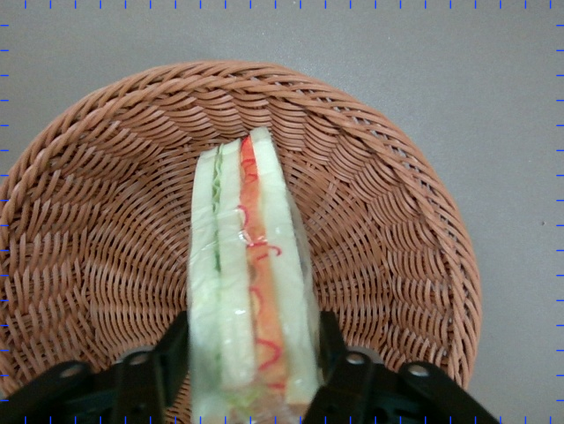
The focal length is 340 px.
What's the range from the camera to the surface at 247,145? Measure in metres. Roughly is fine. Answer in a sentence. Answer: As far as I can tell, the surface at 247,145 is 0.20 m from the camera.
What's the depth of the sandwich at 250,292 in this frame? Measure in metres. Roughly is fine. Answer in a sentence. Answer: Along the camera's viewing axis, the sandwich at 250,292 is 0.14 m out.
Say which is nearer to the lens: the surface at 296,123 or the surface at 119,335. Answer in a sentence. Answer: Looking at the surface at 296,123 and the surface at 119,335, the camera sits closer to the surface at 296,123.
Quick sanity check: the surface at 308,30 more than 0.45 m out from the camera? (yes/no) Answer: No.
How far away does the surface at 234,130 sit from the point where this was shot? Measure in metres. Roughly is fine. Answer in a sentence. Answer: The distance from the camera to the surface at 234,130 comes out to 0.21 m.
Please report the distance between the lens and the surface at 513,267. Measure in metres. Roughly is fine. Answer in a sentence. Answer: The camera is separated from the surface at 513,267 by 0.24 m.
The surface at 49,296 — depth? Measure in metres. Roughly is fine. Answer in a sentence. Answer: The distance from the camera to the surface at 49,296 is 0.23 m.
